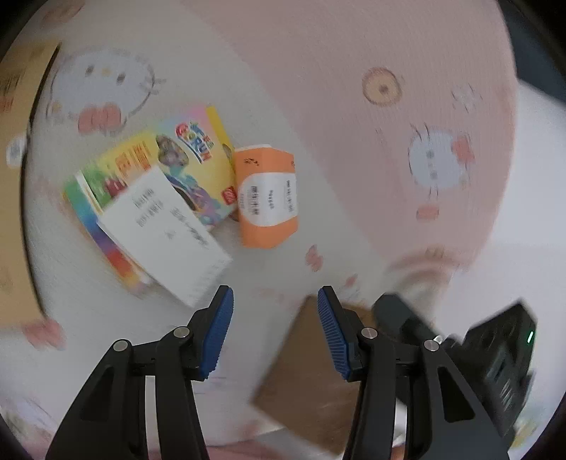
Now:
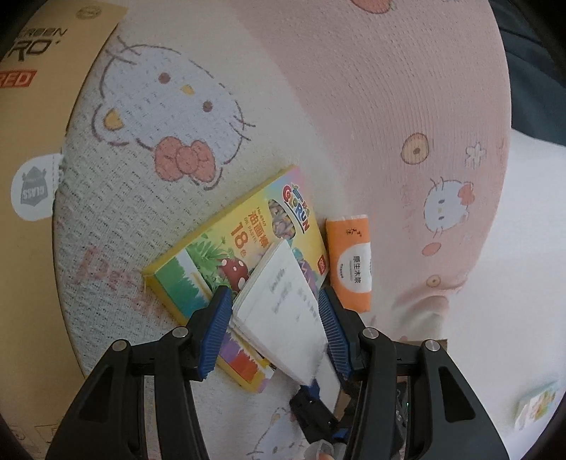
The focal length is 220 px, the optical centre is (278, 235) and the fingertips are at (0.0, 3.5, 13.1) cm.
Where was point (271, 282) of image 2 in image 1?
[136, 198]
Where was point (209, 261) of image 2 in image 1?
[96, 179]
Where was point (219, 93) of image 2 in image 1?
[133, 65]
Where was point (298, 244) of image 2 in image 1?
[191, 172]
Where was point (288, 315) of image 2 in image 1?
[158, 229]
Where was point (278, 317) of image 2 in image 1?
[144, 229]
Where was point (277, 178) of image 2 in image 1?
[170, 117]
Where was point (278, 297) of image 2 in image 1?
[144, 212]
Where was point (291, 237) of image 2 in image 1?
[182, 165]
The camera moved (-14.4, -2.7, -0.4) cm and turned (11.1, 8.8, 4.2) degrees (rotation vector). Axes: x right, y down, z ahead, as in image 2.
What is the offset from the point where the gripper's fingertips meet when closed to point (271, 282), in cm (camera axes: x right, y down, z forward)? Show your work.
Same point in image 1: (136, 198)
Lens distortion: too large to triangulate
Estimated depth ≈ 14.9 cm
Right of the camera = (x − centre x) × depth / focal length = (271 − 278) × 14.9 / 220 = -0.5 cm
Down from the camera = (y − centre y) × depth / focal length = (282 − 235) × 14.9 / 220 = 3.2 cm
Offset = (right, down, depth) − fingertips = (-0.5, 3.2, 14.9) − (0.0, 3.5, 13.1) = (-0.5, -0.3, 1.8) cm
Between the fingers? no
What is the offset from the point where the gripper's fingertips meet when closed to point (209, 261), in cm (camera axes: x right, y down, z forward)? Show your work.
Same point in image 1: (96, 179)
Lens distortion: too large to triangulate
Estimated depth ≈ 12.0 cm
Right of the camera ≈ -3.9 cm
Down from the camera ≈ 1.5 cm
Offset = (right, down, depth) − fingertips = (-3.9, 1.5, 12.0) − (0.0, 3.5, 13.1) = (-3.9, -2.0, -1.1) cm
Between the fingers? no
